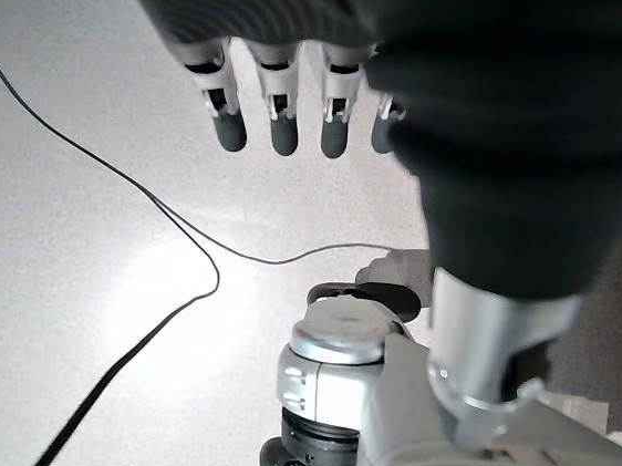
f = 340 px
Q: Please identify which of the surface at (51, 396) and the surface at (61, 44) is nearest the camera.
A: the surface at (51, 396)
Q: Tell me the distance between the surface at (257, 148) and the pale floor located at (94, 307). (in inches)
A: approximately 16.4 inches
Q: Is the pale floor located at (94, 307) at less than 10 inches from the camera? (yes/no)
A: no
Q: From the camera, how far is the surface at (225, 172)? (in inches)
A: approximately 25.9 inches
Q: How far off is the surface at (51, 396) from the surface at (96, 413)? (in inches)
A: approximately 3.5 inches
Q: For this image, determine the depth of the surface at (96, 413). (in inches)
A: approximately 22.7 inches
Q: What's the distance to the surface at (216, 161) from the camera position? (in inches)
A: approximately 26.1 inches
